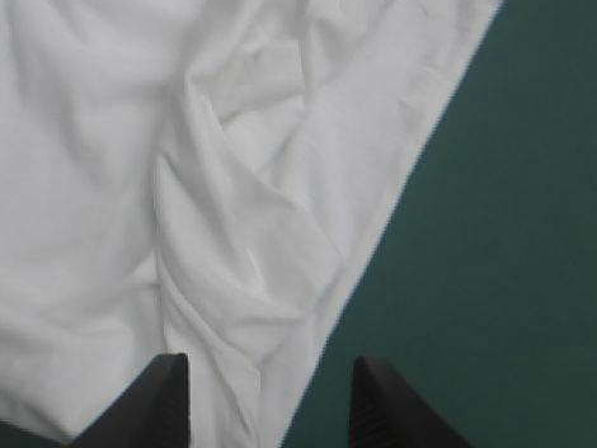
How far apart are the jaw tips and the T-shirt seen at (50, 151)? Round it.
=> About 0.21 m.
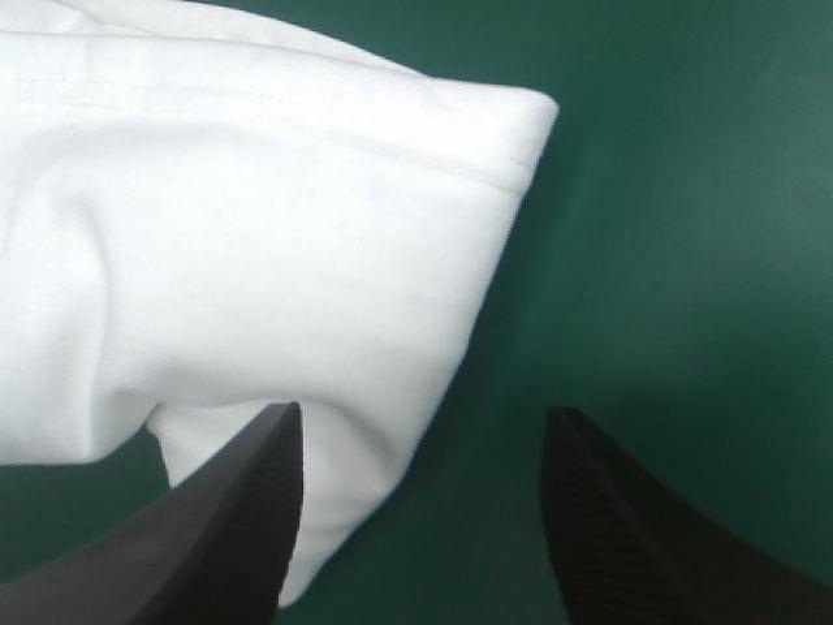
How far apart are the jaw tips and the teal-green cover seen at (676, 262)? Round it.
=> About 0.07 m.
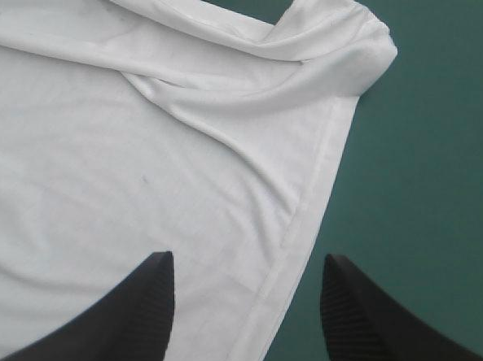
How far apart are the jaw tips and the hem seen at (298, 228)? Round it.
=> About 0.20 m.
